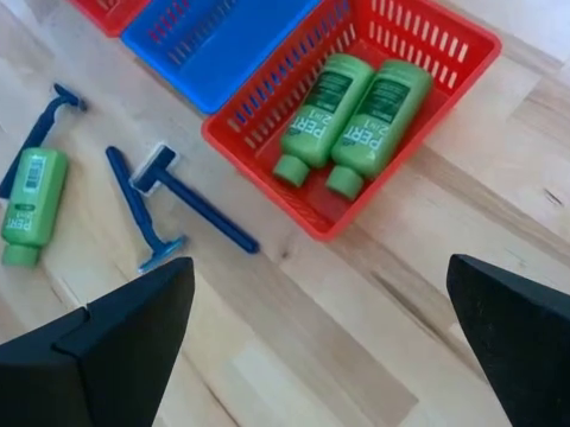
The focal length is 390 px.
> Relative move from jaws to the blue tray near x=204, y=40 in millimetres?
Left: 87 mm, up: 77 mm, forward: 262 mm.
> Project the fingertip-to-bright green bottle near x=403, y=83 vector onto the approach axis: how long is it in millimetres?
167 mm.
> How far must the arm move sideways so the gripper is aligned with the bright green bottle near x=403, y=83 in millimetres?
Right: 59 mm.
